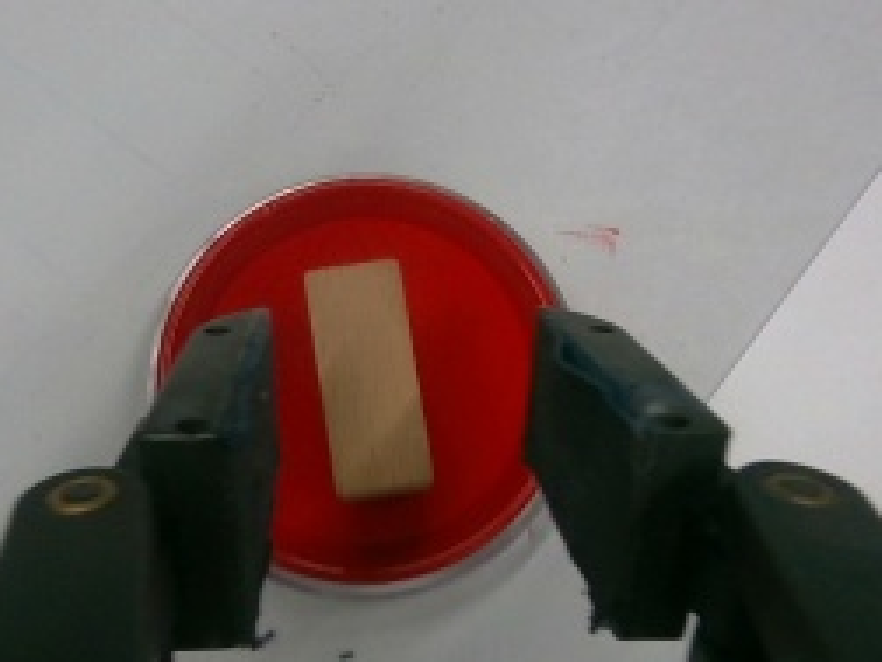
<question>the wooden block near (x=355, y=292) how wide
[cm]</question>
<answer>Roughly 1.4 cm</answer>
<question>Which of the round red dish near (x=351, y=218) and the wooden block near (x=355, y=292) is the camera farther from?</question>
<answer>The round red dish</answer>
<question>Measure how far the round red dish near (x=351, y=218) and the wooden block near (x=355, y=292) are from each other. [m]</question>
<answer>Roughly 0.033 m</answer>
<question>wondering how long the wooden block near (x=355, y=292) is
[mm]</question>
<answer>Roughly 36 mm</answer>
